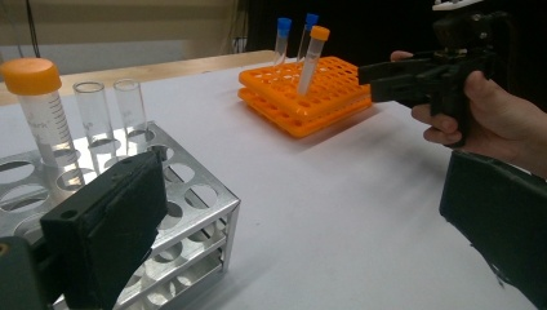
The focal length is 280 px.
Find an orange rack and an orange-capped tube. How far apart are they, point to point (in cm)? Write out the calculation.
Orange rack: at (337, 97), depth ≈ 38.4 cm
Orange-capped tube: at (29, 74), depth ≈ 12.5 cm
Difference in the image plane ≈ 20.2 cm
Depth difference = 38.4 - 12.5 = 25.9 cm
Straight-line distance = √(difference in the image plane² + depth difference²) = √(20.2² + 25.9²) = 32.8 cm
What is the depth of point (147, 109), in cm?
35.4
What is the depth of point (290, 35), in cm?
142.6
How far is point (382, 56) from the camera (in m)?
1.097
